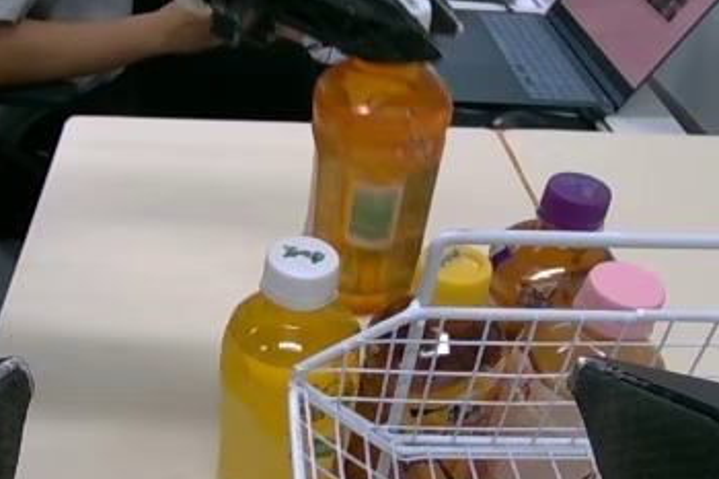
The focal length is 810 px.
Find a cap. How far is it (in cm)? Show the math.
Position in the image: (574, 202)
Edge pixels: (543, 191), (607, 213)
Apparent span = √((607 - 543)² + (213 - 191)²) = 68 px
Actual span ≈ 2.9 cm
Distance = focal length · actual span / apparent span = 810 · 2.9 / 68 = 34.5 cm
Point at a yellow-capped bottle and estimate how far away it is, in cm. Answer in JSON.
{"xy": [294, 315], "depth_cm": 31.4}
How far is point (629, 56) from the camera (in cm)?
103.1
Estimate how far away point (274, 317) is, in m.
0.319
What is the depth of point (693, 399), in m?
0.077
